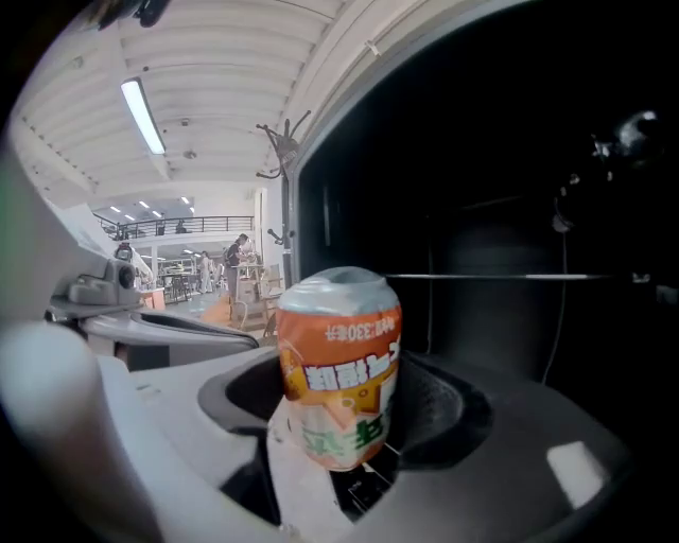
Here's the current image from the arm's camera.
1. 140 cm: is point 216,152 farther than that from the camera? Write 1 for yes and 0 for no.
1
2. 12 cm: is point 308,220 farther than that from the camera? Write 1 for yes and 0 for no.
1
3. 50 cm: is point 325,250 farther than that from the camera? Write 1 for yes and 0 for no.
0
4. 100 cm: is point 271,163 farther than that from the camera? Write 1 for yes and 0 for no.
1
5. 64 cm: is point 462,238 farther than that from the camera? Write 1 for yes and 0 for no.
0
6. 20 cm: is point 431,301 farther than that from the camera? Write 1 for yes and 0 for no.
1
